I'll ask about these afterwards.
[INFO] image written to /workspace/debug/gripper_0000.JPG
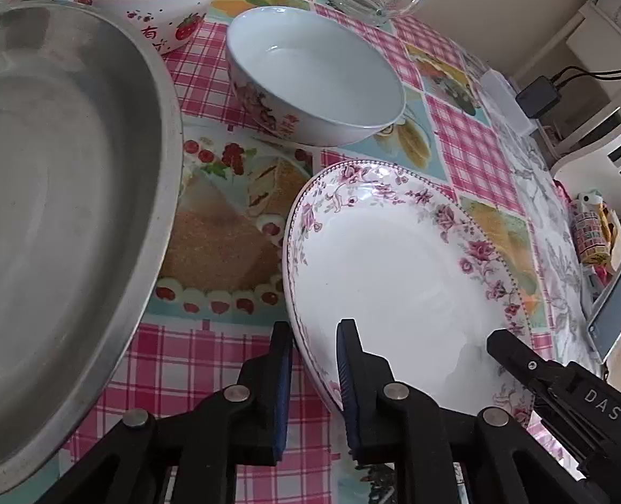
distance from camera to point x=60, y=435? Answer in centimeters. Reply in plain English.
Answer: From the look of it, point x=60, y=435 is 5.8 cm from the camera.
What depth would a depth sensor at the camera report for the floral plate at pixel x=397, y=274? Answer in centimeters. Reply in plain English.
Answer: Relative to the camera, the floral plate at pixel x=397, y=274 sits at a depth of 18.8 cm.
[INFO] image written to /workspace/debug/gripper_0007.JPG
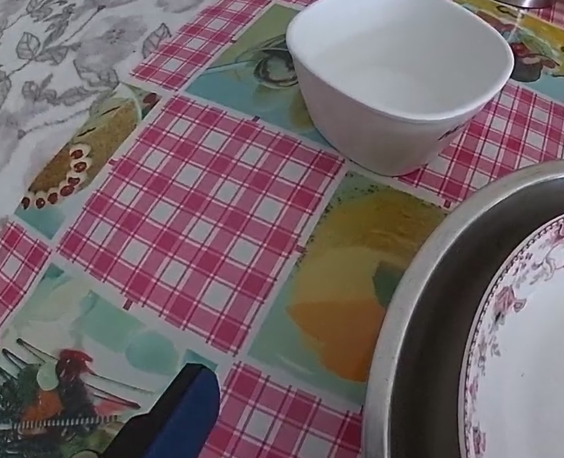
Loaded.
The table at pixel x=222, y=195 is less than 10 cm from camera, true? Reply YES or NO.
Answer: NO.
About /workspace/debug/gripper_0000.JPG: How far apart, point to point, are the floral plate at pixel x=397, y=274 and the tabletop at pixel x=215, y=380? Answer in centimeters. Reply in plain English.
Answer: The distance of the floral plate at pixel x=397, y=274 from the tabletop at pixel x=215, y=380 is about 11.6 cm.
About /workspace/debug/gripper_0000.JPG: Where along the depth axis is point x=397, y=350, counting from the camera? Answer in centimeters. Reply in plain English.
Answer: Relative to the camera, point x=397, y=350 sits at a depth of 16.6 cm.
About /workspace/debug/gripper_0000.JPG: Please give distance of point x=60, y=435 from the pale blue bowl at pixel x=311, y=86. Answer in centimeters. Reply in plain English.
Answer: As the crow flies, point x=60, y=435 to the pale blue bowl at pixel x=311, y=86 is 22.2 cm.
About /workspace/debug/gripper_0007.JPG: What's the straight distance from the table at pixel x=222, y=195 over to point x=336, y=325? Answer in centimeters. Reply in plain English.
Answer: Straight-line distance, the table at pixel x=222, y=195 to point x=336, y=325: 9.4 cm.
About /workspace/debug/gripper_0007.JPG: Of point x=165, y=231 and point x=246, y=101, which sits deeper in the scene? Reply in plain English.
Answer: When point x=165, y=231 and point x=246, y=101 are compared by camera distance, the farther is point x=246, y=101.
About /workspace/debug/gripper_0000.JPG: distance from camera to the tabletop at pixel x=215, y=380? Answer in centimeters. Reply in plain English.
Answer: The tabletop at pixel x=215, y=380 has a depth from the camera of 13.4 cm.
